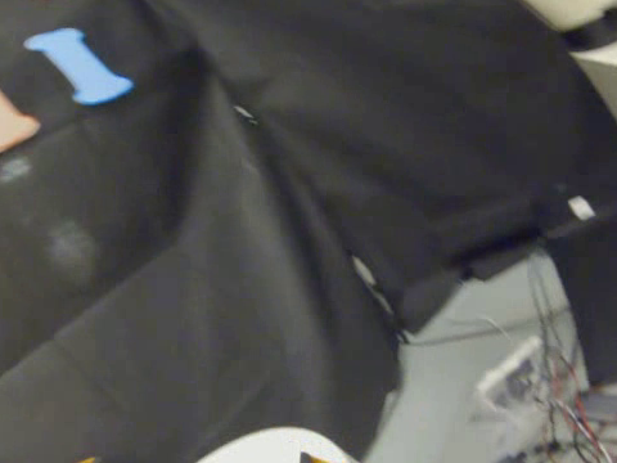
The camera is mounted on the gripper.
### So which is further, the black cloth wall located at (95, 314) or the spot at pixel (442, 97)?
The spot at pixel (442, 97).

### So which is further, the spot at pixel (79, 458) or the spot at pixel (513, 265)?
The spot at pixel (513, 265).

### So which is further, the spot at pixel (14, 392) or the spot at pixel (530, 322)?
The spot at pixel (530, 322).

